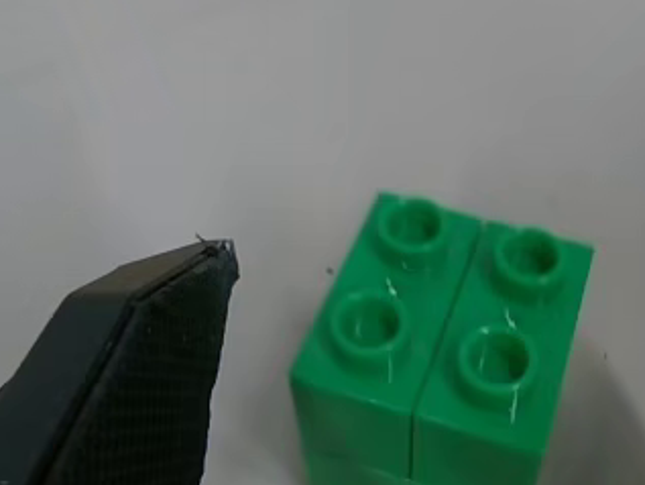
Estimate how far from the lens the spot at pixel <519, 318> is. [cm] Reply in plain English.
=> Maybe 10.1 centimetres.
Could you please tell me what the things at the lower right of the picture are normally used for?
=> Building and playing
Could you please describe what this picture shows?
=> Green toy building bricks with round hollow studs sit side by side on a pale surface, with a black gripper finger to their left.
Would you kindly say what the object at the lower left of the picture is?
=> It is a black gripper finger with a textured inner surface.
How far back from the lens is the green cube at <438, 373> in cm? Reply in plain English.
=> Its depth is about 9.8 centimetres.
